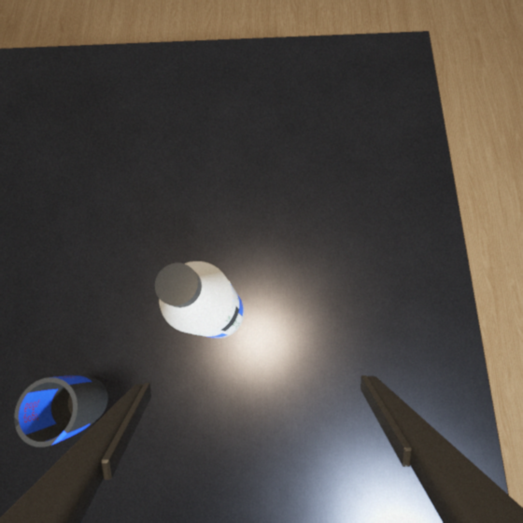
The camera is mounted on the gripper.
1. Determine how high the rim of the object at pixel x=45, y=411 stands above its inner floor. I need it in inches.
3
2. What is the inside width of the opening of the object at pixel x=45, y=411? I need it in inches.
2
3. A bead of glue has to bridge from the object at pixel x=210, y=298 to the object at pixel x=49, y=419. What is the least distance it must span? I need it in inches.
5
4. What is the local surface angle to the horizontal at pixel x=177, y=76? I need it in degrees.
0
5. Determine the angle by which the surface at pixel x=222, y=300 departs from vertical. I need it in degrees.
27
